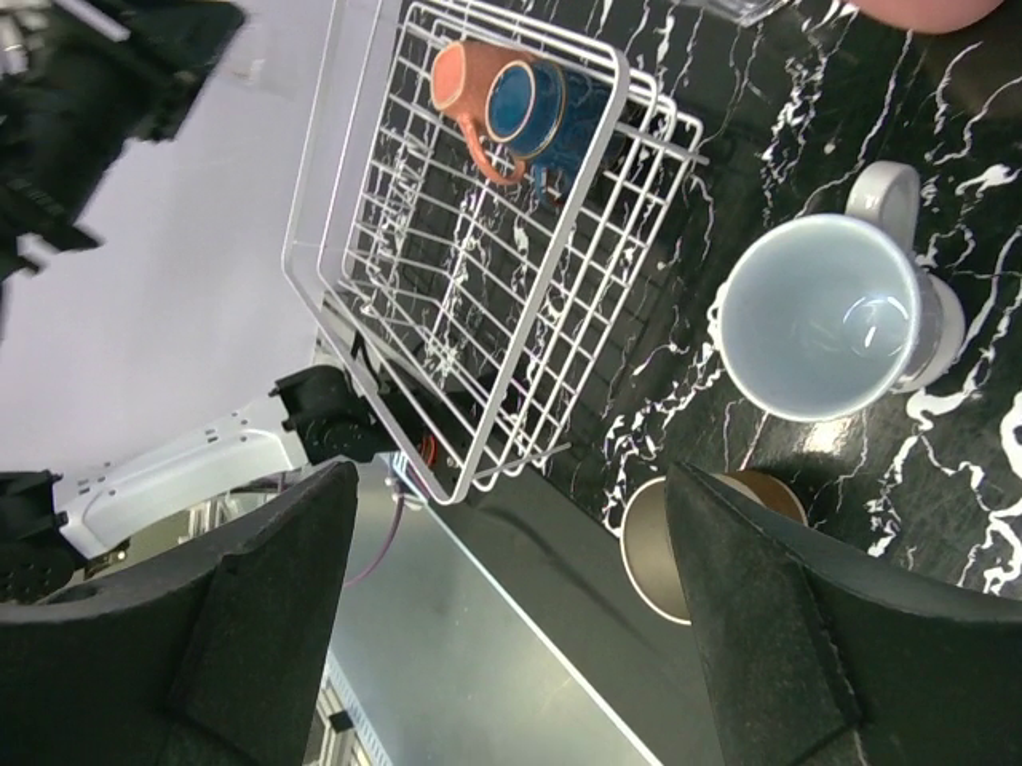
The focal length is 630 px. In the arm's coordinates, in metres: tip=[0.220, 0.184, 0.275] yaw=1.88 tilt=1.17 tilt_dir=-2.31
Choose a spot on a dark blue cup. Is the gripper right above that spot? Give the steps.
Dark blue cup: at (545, 107)
Going straight down, the gripper lands at: (909, 441)
Gap right in the picture ~ -0.157 m
Gap up in the picture ~ 0.205 m
Picture right, in the arm's axes = (cos(yaw), sin(yaw)) = (cos(1.88), sin(1.88)) = (-0.304, 0.953)
Picture up, in the arm's axes = (-sin(yaw), cos(yaw)) = (-0.953, -0.304)
Move = gap right * picture right + gap up * picture up = -0.157 * (-0.304, 0.953) + 0.205 * (-0.953, -0.304) = (-0.148, -0.212) m
Goal = tip + move = (0.220, 0.184) + (-0.148, -0.212) = (0.072, -0.028) m
Distance to move = sqrt((-0.148)**2 + (-0.212)**2) = 0.259 m
Lined up (within 0.02 m)? 0.259 >= 0.02, so no
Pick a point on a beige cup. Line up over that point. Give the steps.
Beige cup: at (647, 554)
Going straight down, the gripper lands at: (909, 441)
Gap right in the picture ~ -0.120 m
Gap up in the picture ~ -0.066 m
Picture right, in the arm's axes = (cos(yaw), sin(yaw)) = (cos(1.88), sin(1.88)) = (-0.304, 0.953)
Picture up, in the arm's axes = (-sin(yaw), cos(yaw)) = (-0.953, -0.304)
Move = gap right * picture right + gap up * picture up = -0.120 * (-0.304, 0.953) + (-0.066) * (-0.953, -0.304) = (0.099, -0.094) m
Goal = tip + move = (0.220, 0.184) + (0.099, -0.094) = (0.319, 0.090) m
Distance to move = sqrt(0.099**2 + (-0.094)**2) = 0.137 m
Lined up to begin with (within 0.02 m)? 0.137 >= 0.02, so no
